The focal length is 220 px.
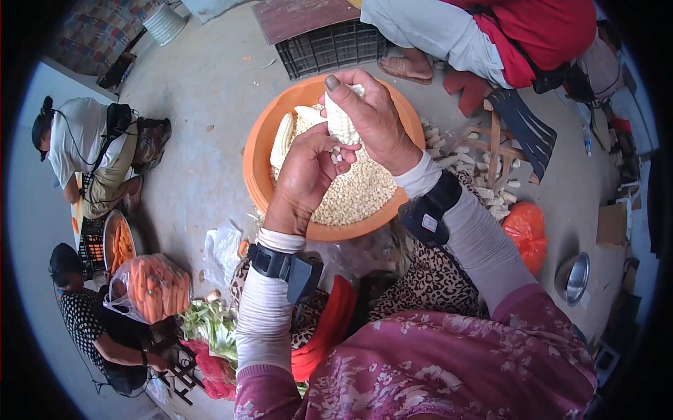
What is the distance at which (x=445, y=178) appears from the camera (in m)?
0.230

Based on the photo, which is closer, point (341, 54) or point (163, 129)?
point (341, 54)

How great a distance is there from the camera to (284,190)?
231mm

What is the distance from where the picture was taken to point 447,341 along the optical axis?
0.648ft

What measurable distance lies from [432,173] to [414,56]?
66.2cm

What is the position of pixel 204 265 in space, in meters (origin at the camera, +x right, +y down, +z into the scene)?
(-0.529, 0.243, 0.716)

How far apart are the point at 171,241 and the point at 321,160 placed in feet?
3.206

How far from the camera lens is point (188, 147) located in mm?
837

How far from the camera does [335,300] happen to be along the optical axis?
0.423 meters

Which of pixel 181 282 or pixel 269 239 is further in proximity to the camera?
pixel 181 282

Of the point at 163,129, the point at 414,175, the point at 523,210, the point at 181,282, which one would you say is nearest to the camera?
the point at 414,175

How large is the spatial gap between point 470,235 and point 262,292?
27.5 centimetres

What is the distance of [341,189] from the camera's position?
0.666 metres

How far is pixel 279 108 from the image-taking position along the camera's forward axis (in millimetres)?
608

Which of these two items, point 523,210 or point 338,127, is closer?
point 338,127

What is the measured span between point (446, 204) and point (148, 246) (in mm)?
1288

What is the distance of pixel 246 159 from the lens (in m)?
0.576

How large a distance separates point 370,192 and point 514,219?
0.580 m

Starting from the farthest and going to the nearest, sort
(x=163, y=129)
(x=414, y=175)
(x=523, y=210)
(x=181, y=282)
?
(x=163, y=129) > (x=181, y=282) > (x=523, y=210) > (x=414, y=175)

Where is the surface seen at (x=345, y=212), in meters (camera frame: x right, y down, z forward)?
(0.022, 0.022, 0.632)

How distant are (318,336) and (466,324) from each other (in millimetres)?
251

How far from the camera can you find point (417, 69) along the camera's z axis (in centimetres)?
68.3

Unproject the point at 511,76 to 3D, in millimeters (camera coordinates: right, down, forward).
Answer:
(480, -355, 366)
